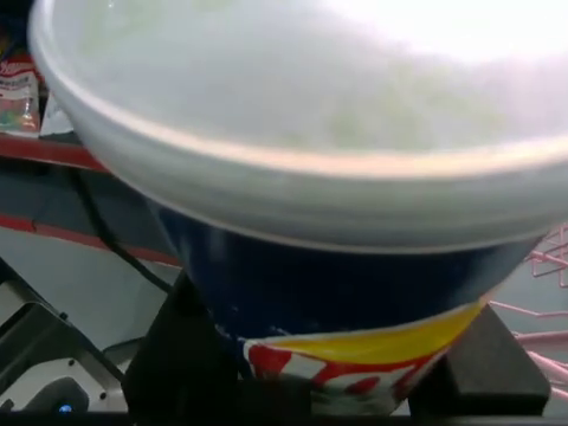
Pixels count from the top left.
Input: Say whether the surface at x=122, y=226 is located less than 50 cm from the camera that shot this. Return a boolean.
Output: False
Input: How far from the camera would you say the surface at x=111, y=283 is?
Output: 109.9 cm.
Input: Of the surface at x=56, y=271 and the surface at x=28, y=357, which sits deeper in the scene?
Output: The surface at x=56, y=271.
